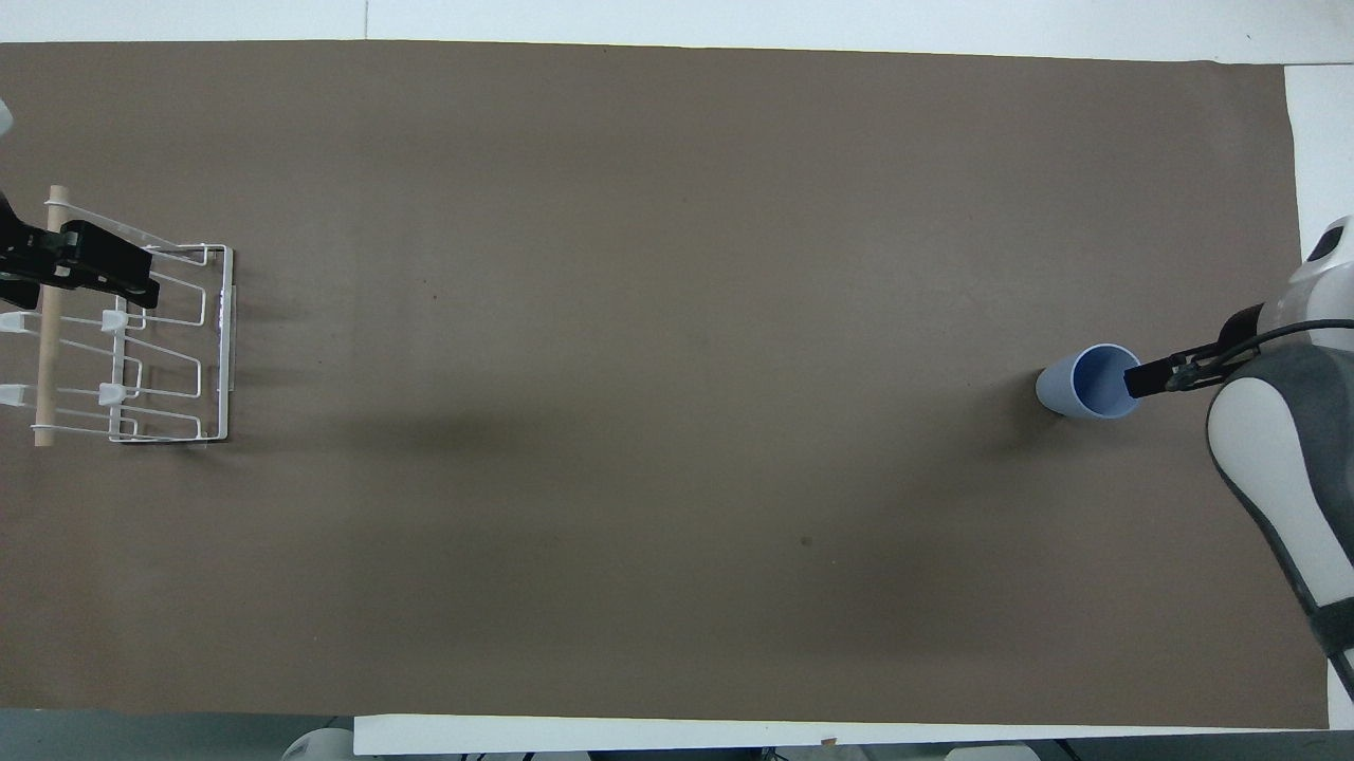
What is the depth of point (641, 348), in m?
0.85
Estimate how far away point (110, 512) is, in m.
0.84
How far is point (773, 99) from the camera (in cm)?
88.2
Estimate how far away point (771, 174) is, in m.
0.88
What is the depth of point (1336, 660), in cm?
37.9
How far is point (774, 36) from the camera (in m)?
0.89
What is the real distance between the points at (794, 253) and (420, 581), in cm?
58.7
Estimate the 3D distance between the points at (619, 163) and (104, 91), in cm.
64.1
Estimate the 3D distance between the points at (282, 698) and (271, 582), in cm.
12.9
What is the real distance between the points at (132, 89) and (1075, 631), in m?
1.30
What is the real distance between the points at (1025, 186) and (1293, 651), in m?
0.62
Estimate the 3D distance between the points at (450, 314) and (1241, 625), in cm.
98.8
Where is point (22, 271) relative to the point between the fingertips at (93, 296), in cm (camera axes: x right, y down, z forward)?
2.4, -0.6, -8.6
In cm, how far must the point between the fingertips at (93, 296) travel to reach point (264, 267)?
31.2
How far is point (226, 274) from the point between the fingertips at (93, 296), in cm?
31.4
